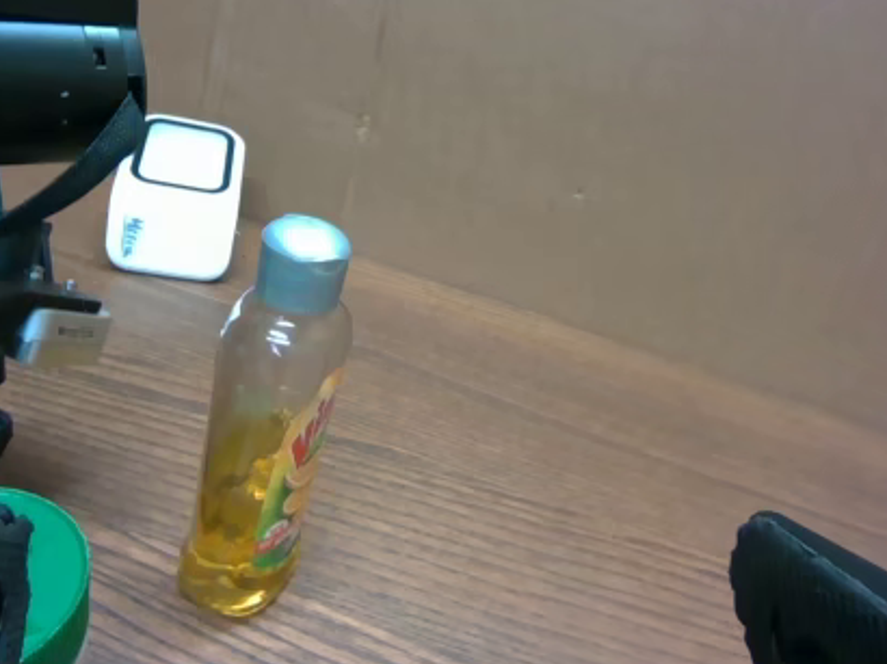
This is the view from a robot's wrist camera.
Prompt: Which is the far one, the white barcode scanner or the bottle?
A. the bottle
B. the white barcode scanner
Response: B

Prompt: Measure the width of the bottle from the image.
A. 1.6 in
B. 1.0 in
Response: A

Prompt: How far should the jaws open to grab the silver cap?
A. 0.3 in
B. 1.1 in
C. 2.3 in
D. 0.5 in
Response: B

